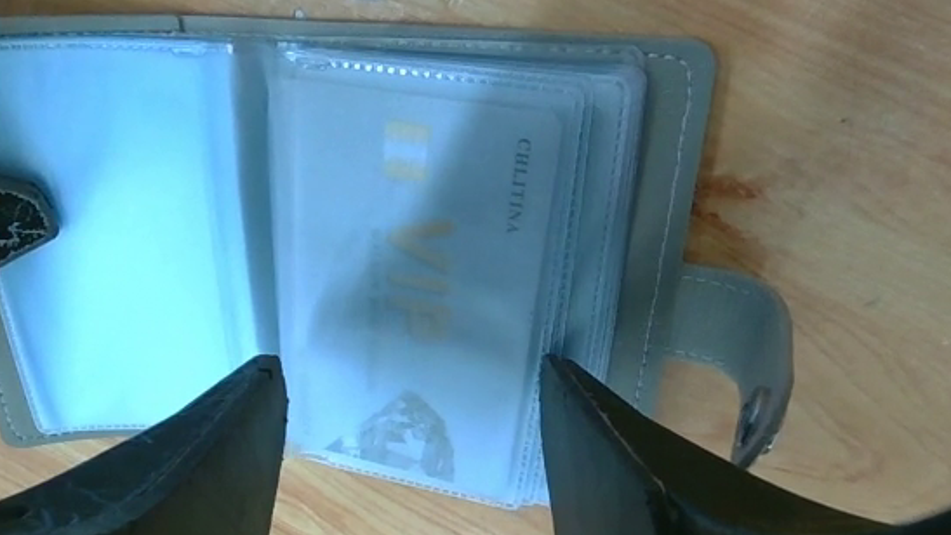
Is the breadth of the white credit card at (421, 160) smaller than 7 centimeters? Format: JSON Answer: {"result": true}
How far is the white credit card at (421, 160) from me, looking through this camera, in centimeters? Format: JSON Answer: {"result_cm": 13.9}
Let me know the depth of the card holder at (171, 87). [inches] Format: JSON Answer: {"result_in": 5.9}
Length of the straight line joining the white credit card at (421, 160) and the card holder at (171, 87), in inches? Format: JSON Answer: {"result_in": 2.1}
